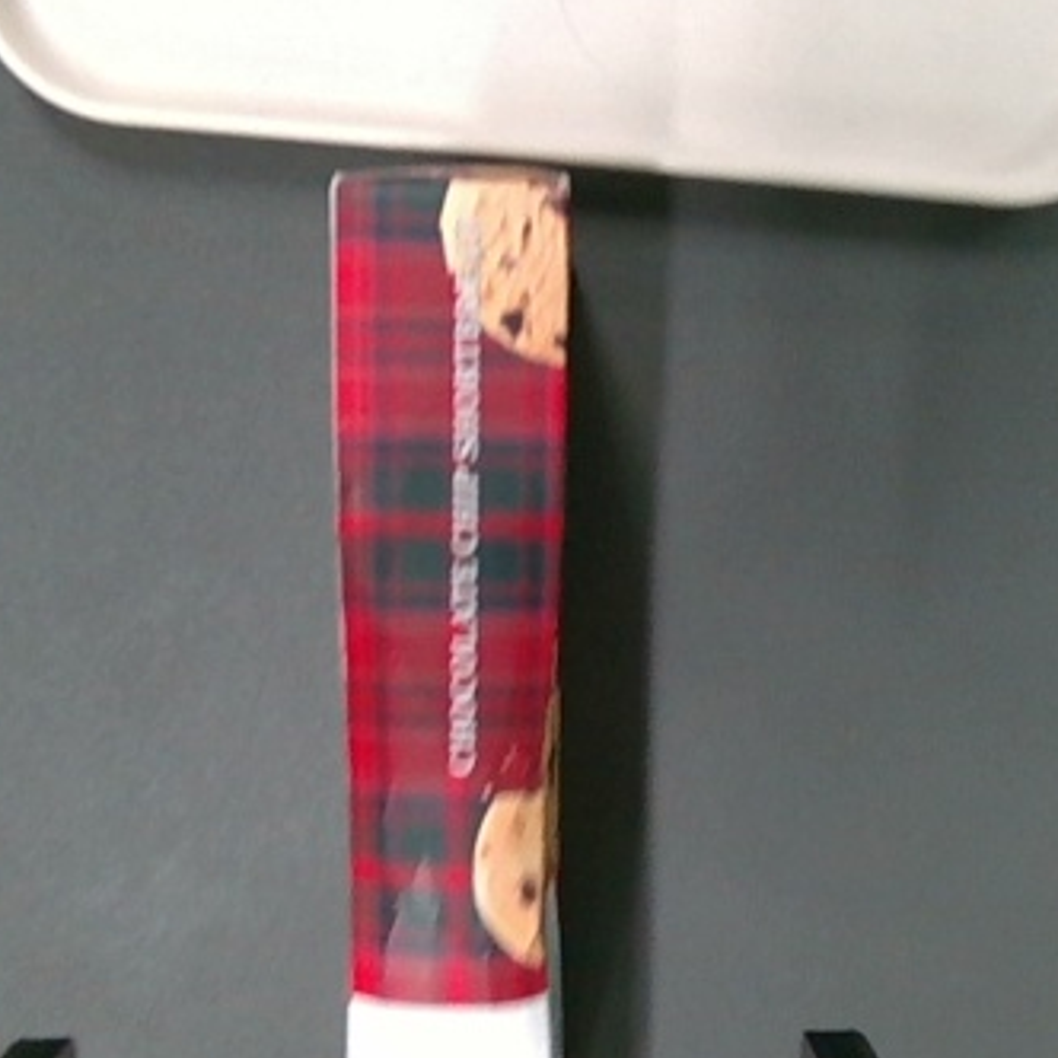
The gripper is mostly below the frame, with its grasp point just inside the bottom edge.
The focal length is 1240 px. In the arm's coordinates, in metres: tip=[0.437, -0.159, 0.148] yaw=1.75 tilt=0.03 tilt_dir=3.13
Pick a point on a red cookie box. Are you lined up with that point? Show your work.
Red cookie box: pixel (450, 756)
Spot straight below the gripper: (449, 905)
Error right in the image ≈ 0.001 m
Error up in the image ≈ 0.026 m
Image right, in the arm's axes = (cos(yaw), sin(yaw)) = (cos(1.75), sin(1.75)) = (-0.178, 0.984)
Image up, in the arm's axes = (-sin(yaw), cos(yaw)) = (-0.984, -0.178)
Move = error right × image right + error up × image up = 0.001 × (-0.178, 0.984) + 0.026 × (-0.984, -0.178) = (-0.026, -0.004) m
Target = tip + move = (0.437, -0.159) + (-0.026, -0.004) = (0.411, -0.163) m
Length of the move = √((-0.026)² + (-0.004)²) = 0.026 m
Lined up (within 0.02 m)? 0.026 ≥ 0.02, so no
